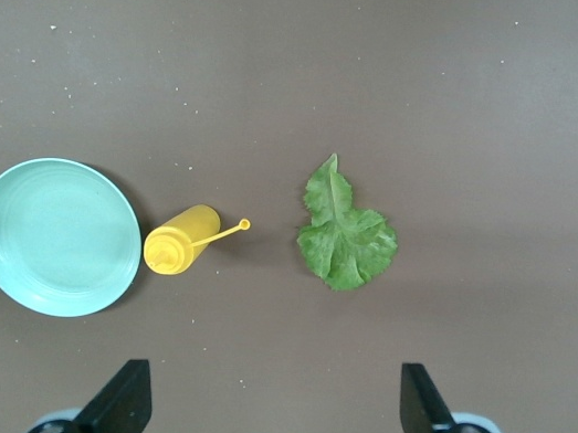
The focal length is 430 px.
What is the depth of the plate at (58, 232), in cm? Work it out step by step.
Real size ≈ 19.6 cm
Opposite edges: (58, 159), (58, 315)
Apparent size = 315 − 159 = 156 px
Depth = focal length × real size ÷ apparent size = 430 × 19.6 ÷ 156 = 54.0 cm
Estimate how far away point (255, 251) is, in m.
0.548
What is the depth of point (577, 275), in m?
0.560
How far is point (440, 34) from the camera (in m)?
0.503
